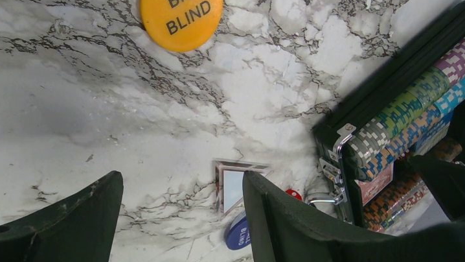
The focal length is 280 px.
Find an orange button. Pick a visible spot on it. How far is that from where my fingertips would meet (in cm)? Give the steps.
Where the fingertips would meet: at (183, 177), depth ≈ 14.9 cm
Orange button: at (181, 11), depth ≈ 15.1 cm
Ahead = object depth − fingertip depth = 15.1 − 14.9 = 0.2 cm
Right of the fingertips ≈ -0.1 cm
Down from the fingertips ≈ -8.9 cm
Distance = √(ahead² + right² + down²) = √(0.2² + (-0.1)² + (-8.9)²) = 8.9 cm
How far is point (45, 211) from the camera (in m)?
0.090
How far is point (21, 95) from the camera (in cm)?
14.0
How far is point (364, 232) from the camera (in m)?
0.070
